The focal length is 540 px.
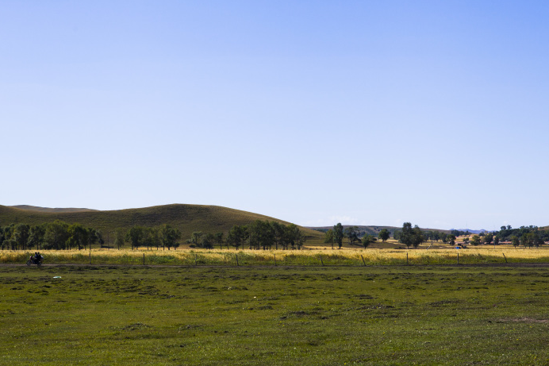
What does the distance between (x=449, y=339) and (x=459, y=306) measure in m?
15.3

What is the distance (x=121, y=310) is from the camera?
42.0 m

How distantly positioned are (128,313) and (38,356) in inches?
570

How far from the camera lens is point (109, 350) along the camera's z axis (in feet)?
87.0

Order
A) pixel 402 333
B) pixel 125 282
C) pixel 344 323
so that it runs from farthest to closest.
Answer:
pixel 125 282 → pixel 344 323 → pixel 402 333

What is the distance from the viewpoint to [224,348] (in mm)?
26442

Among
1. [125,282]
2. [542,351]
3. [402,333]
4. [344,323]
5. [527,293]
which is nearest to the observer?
[542,351]

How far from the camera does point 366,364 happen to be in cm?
2176

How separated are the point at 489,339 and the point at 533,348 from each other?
304cm

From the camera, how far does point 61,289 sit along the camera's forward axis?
56.2m

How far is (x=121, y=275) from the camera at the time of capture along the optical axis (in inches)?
2942

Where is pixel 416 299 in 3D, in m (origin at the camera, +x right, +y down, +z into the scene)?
(11.79, 9.76, 46.37)

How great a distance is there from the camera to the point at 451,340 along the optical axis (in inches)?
1021

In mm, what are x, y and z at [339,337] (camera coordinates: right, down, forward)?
(3368, 8082, 29054)

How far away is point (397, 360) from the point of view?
2216 centimetres

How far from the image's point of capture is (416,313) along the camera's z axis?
122ft

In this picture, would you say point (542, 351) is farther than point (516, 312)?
No

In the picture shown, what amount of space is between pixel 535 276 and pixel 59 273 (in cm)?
6385

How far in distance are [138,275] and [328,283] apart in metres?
28.0

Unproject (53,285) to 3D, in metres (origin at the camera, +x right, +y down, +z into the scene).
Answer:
(-24.38, 11.33, 59.76)

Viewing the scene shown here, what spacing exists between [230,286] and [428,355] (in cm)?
3854

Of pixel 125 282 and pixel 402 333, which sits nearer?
pixel 402 333
